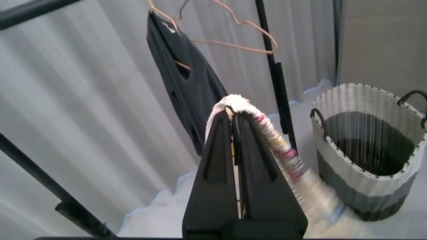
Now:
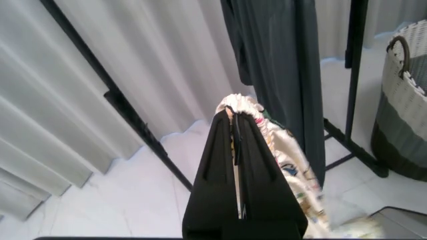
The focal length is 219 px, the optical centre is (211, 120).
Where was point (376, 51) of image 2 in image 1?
[308, 104]
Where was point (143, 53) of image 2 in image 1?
[98, 136]
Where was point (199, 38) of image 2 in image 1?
[153, 115]
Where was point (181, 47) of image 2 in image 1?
[136, 125]
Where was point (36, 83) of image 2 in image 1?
out of view
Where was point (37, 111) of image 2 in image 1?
out of view
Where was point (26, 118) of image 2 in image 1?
out of view
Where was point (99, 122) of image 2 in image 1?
[49, 215]
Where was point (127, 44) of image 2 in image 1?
[80, 131]
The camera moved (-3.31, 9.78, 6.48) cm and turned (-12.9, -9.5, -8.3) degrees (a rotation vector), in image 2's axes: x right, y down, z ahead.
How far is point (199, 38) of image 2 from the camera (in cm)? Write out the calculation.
In image 1: (153, 115)
Lens distortion: small
With the camera's turn undone = (153, 115) rotated by (12.9, 9.5, 8.3) degrees = (194, 60)
Parallax in y = 60 - 38 = 22 px
Pixels from centre = 60 - 120 = -60 px
Depth = (focal length * move down - pixels from centre * move ahead) / parallax = (219 * 9.78 - (-60) * 6.48) / 22 = (2141.82 - (-388.8)) / 22 = 2530.62 / 22 = 115.0 cm
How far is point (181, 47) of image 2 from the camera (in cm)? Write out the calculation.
In image 1: (136, 125)
Lens distortion: small
With the camera's turn undone = (136, 125) rotated by (12.9, 9.5, 8.3) degrees = (177, 68)
Parallax in y = 68 - 47 = 21 px
Pixels from centre = 68 - 120 = -52 px
Depth = (focal length * move down - pixels from centre * move ahead) / parallax = (219 * 9.78 - (-52) * 6.48) / 21 = (2141.82 - (-336.96)) / 21 = 2478.78 / 21 = 118.0 cm
